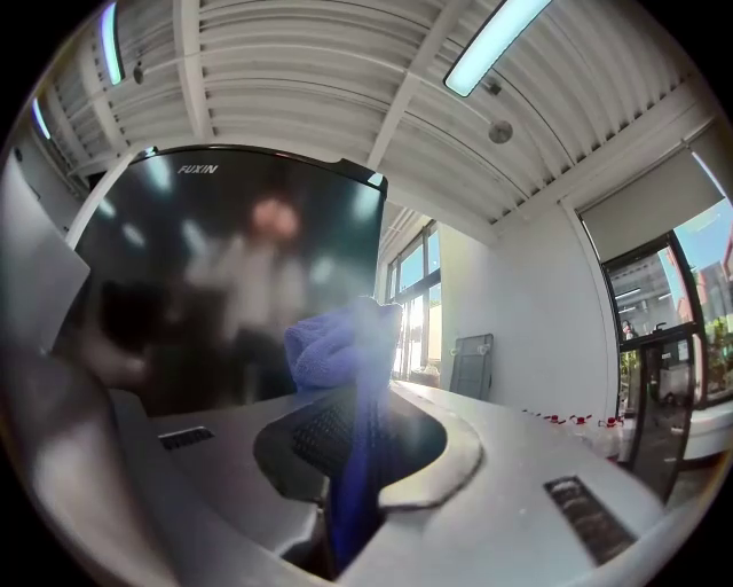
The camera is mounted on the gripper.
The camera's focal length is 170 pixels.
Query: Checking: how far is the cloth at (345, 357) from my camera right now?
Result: Approx. 3.8 in
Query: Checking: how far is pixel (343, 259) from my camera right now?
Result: Approx. 5.5 in
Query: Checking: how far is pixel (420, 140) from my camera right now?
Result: Approx. 52.2 in
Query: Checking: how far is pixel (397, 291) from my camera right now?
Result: Approx. 227.2 in
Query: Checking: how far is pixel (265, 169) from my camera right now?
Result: Approx. 5.1 in
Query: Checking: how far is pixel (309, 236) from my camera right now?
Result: Approx. 5.2 in
